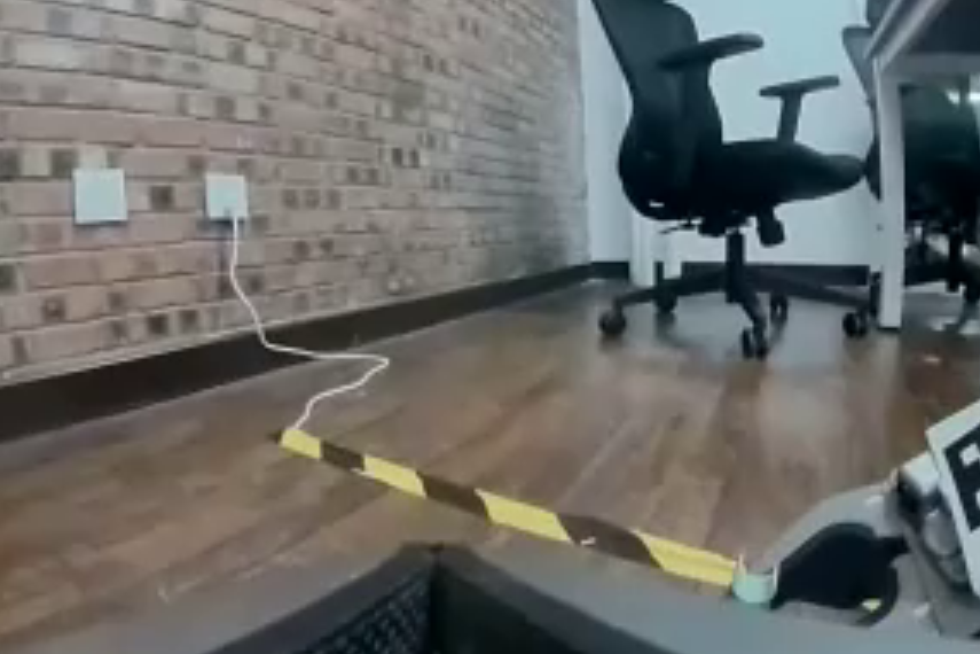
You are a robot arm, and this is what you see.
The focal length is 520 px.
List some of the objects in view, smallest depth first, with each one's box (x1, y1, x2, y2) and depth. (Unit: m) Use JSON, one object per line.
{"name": "yellow black striped tape", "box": [279, 427, 743, 592], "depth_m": 0.375}
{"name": "white wall socket", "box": [72, 169, 127, 224], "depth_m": 0.794}
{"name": "white wall socket", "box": [206, 172, 248, 220], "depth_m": 0.994}

